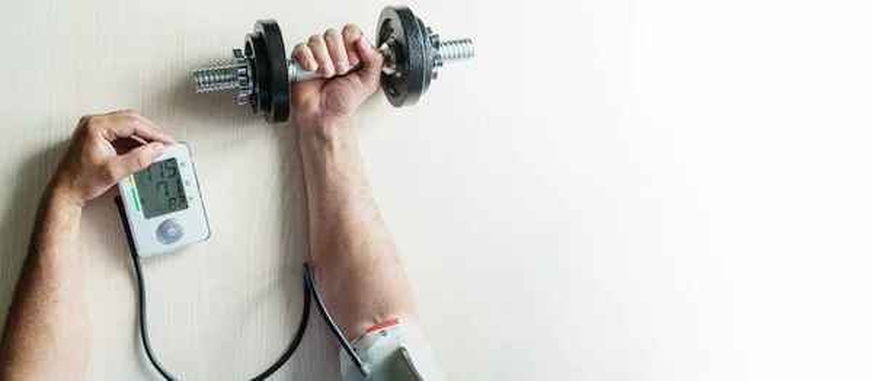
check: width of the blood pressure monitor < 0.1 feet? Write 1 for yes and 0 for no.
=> 0
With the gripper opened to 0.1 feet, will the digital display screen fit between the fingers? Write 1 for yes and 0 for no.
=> 0
